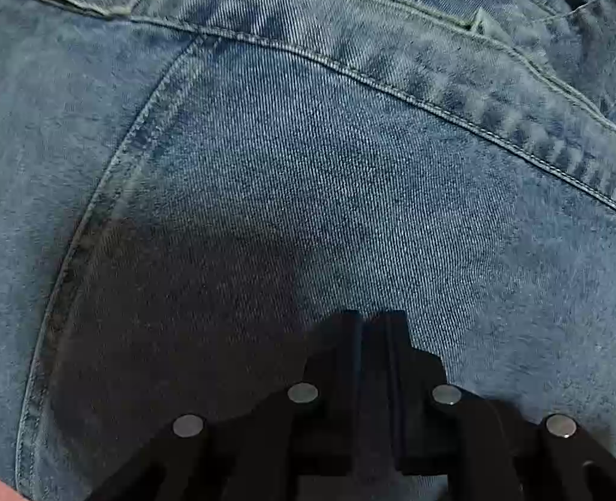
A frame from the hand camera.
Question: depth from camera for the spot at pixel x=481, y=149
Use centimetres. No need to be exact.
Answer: Maybe 13 cm.

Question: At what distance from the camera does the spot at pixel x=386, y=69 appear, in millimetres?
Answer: Maybe 122 mm.

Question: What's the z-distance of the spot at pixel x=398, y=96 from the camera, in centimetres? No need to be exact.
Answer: It's about 12 cm away.

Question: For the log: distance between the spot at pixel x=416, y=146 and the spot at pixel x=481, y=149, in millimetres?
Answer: That's roughly 28 mm.

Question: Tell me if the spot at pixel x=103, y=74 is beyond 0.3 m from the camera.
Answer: No.

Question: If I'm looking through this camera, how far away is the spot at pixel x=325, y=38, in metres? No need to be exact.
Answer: It's roughly 0.12 m from the lens.

